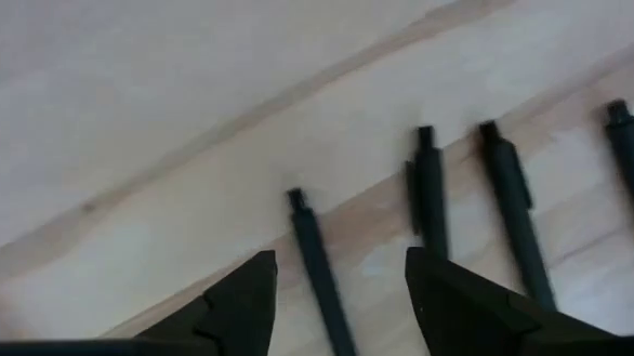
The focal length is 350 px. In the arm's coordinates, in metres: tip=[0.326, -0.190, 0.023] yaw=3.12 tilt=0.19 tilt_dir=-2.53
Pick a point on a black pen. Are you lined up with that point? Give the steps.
Black pen: pixel (500, 155)
Spot straight below the gripper: (318, 224)
Offset right in the picture ≈ 0.074 m
Offset up in the picture ≈ 0.028 m
Picture right, in the arm's axes = (cos(yaw), sin(yaw)) = (cos(3.12), sin(3.12)) = (-1.000, 0.022)
Picture up, in the arm's axes = (-sin(yaw), cos(yaw)) = (-0.022, -1.000)
Move = offset right · picture right + offset up · picture up = 0.074 · (-1.000, 0.022) + 0.028 · (-0.022, -1.000) = (-0.075, -0.026) m
Target = tip + move = (0.326, -0.190) + (-0.075, -0.026) = (0.251, -0.216) m
Length of the move = √((-0.075)² + (-0.026)²) = 0.079 m
Lined up (within 0.02 m)? 0.079 ≥ 0.02, so no
